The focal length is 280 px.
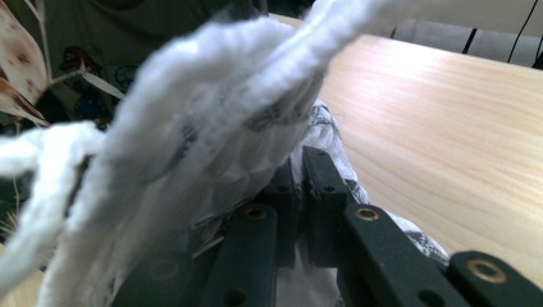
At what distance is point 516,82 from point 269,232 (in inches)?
14.72

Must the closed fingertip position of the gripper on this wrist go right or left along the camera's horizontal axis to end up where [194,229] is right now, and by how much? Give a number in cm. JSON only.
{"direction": "left", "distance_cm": 3.2}

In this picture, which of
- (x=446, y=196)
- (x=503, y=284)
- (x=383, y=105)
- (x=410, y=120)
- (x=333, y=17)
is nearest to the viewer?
(x=503, y=284)

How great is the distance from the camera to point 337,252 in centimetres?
7.9

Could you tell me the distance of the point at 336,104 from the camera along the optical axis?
0.325 m

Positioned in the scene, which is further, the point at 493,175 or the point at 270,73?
the point at 493,175

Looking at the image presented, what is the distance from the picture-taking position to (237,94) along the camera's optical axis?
74 millimetres

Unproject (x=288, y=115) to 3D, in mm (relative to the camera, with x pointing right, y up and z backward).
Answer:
(5, 11, -84)

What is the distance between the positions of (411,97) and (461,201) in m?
0.140

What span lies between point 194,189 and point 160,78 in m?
0.031

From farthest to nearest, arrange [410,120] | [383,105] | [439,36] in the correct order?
[439,36] > [383,105] > [410,120]

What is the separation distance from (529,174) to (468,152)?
44 millimetres

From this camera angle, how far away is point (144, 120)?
6.3 cm

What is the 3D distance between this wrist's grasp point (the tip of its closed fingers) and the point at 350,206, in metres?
0.041

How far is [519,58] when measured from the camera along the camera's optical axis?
3.742ft

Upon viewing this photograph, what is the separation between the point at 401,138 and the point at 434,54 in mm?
180

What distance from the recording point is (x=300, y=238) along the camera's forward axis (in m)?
0.091

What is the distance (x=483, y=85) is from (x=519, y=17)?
48.80 inches

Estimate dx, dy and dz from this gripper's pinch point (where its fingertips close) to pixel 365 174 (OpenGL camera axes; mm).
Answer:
(75, -13, -134)

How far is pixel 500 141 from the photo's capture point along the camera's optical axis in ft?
0.820

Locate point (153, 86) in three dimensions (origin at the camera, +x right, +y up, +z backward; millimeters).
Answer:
(-27, 15, -63)

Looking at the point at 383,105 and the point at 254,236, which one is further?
the point at 383,105

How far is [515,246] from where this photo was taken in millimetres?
185

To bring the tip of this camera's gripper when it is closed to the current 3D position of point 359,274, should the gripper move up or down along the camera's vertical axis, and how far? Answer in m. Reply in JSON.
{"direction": "down", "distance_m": 0.022}

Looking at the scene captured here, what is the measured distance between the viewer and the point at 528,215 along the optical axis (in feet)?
0.652

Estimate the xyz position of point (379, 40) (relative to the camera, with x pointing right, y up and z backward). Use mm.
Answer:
(165, 171, -421)
